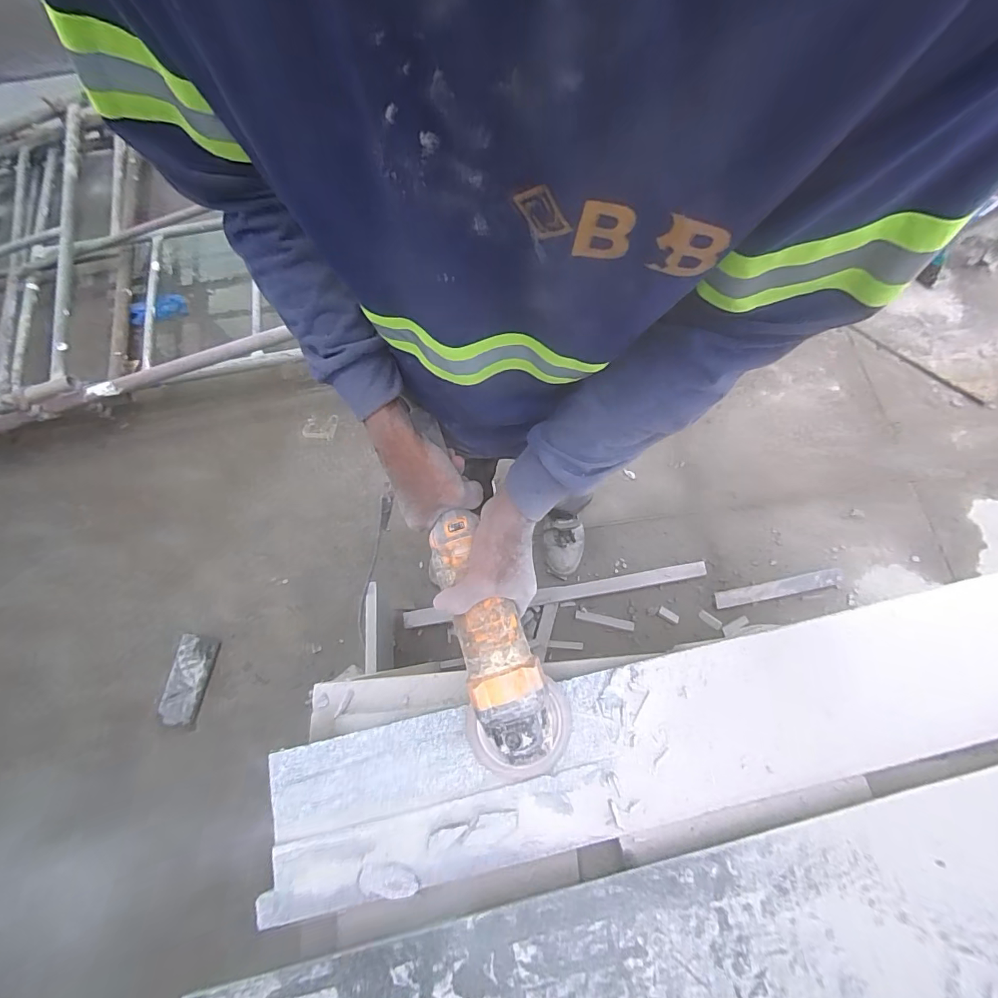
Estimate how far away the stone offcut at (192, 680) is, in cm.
127.1
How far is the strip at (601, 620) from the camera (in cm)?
128.6
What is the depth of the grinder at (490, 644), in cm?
47.2
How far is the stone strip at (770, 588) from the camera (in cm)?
129.3
